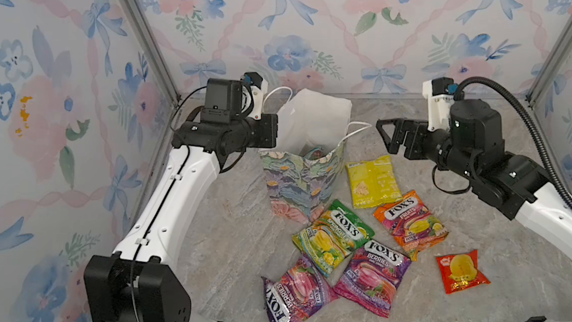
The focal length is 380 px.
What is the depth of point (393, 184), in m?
0.996
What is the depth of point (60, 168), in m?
0.737
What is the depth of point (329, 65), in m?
1.184
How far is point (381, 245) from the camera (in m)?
0.893
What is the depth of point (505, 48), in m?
1.127
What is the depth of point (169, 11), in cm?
102.9
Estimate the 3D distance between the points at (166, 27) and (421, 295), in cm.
96.9
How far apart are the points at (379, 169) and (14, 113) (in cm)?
77.5
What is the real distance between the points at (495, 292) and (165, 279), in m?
0.727
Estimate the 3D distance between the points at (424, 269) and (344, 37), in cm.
66.5
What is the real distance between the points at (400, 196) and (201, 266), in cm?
51.7
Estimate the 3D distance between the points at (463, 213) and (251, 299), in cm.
56.1
